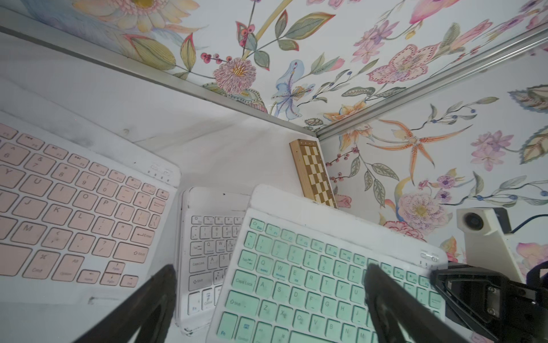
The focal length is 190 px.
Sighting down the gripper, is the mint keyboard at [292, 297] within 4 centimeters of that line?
No
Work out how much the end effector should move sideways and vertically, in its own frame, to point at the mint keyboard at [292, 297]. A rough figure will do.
0.02 meters right and 0.08 meters down
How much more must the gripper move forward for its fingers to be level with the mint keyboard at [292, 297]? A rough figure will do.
0.04 meters
